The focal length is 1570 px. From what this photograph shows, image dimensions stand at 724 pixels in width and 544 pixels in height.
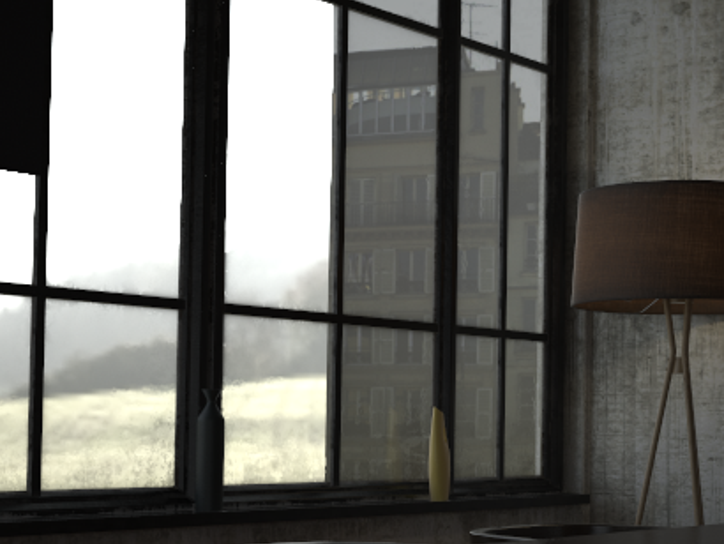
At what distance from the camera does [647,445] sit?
583 cm

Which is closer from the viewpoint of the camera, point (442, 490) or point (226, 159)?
point (226, 159)

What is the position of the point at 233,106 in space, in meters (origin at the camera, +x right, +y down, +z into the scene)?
(-0.38, -0.50, 4.77)

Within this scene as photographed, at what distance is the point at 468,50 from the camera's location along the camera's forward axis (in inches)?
224

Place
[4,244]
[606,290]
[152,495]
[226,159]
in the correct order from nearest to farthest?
1. [4,244]
2. [152,495]
3. [226,159]
4. [606,290]

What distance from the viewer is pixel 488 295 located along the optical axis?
18.7 feet

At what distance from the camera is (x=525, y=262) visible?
19.4ft

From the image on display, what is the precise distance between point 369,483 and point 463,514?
411 mm

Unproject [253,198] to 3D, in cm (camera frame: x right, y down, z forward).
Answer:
(-33, -22, 482)

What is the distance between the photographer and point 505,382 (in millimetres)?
5773

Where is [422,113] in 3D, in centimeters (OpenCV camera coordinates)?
(21, -55, 547)

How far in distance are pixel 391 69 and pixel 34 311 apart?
172cm

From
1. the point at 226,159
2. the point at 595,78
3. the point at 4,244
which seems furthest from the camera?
the point at 595,78

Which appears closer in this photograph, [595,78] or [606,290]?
[606,290]

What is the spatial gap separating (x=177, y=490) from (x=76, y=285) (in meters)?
0.68

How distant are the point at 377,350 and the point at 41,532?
1580 millimetres

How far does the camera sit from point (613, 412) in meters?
5.94

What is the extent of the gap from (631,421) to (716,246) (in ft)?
3.67

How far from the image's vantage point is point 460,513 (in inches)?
211

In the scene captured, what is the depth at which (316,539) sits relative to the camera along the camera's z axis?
4.80 meters

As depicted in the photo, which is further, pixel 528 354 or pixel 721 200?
pixel 528 354

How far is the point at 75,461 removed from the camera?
167 inches

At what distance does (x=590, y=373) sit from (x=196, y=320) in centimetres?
201
